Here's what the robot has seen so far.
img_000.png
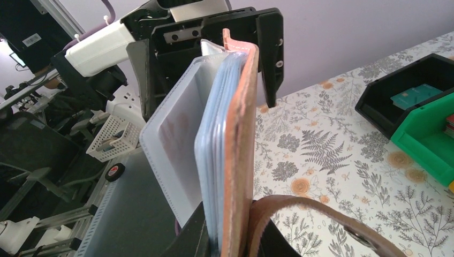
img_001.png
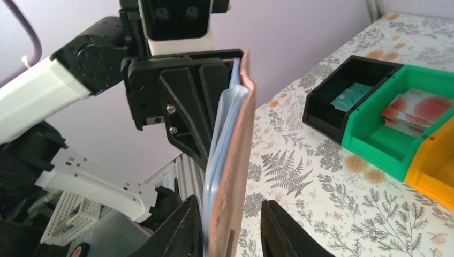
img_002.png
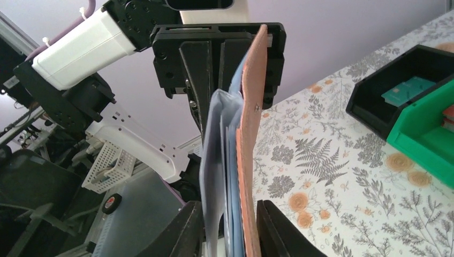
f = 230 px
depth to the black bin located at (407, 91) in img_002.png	472 mm.
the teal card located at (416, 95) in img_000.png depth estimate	501 mm.
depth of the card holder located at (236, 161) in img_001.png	89 mm.
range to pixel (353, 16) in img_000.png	637 mm.
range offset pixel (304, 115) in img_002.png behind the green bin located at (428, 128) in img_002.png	221 mm.
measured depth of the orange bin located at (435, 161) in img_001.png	334 mm.
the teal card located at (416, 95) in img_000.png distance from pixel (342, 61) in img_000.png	264 mm.
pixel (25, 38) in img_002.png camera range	607 mm.
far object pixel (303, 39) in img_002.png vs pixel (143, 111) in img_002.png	Pixel (143, 111) in img_002.png.
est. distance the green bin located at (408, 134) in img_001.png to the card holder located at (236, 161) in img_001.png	458 mm.
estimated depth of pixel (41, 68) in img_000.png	800 mm.
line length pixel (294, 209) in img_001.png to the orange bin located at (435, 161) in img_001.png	237 mm.
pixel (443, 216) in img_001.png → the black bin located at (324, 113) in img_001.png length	284 mm.
